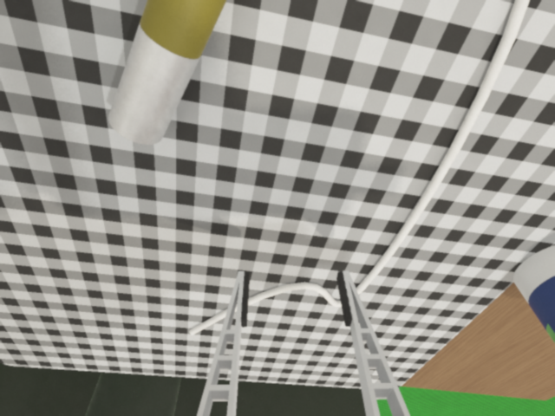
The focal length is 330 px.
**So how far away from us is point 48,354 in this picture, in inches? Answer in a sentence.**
I'd say 9.6 inches.

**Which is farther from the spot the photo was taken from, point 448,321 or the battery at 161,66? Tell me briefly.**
Farther: point 448,321

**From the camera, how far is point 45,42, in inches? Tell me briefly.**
4.2 inches from the camera.

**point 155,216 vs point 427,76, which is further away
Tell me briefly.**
Point 155,216, by depth.

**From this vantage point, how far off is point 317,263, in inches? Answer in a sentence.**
Its depth is about 7.2 inches.

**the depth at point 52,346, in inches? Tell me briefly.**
About 9.3 inches from the camera.

